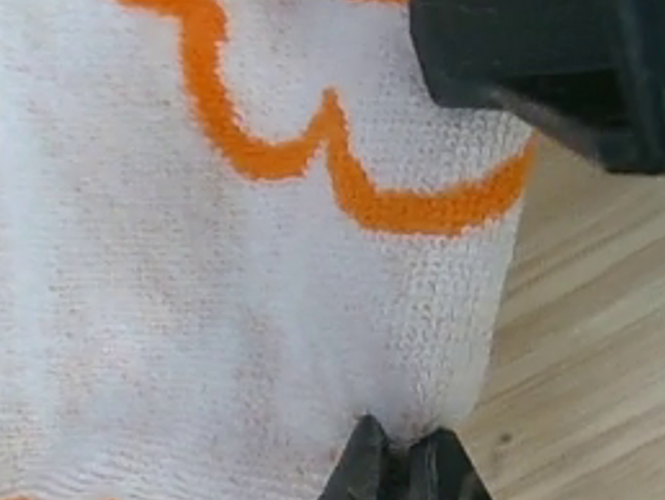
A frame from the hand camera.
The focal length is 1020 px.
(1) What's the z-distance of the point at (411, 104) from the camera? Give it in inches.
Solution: 6.3 inches
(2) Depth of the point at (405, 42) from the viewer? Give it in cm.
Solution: 16.4 centimeters
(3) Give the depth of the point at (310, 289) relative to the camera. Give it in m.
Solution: 0.167 meters
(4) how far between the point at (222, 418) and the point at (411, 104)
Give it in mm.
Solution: 62 millimeters
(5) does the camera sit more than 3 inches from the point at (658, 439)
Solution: Yes
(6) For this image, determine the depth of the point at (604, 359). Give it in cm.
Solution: 18.5 centimeters
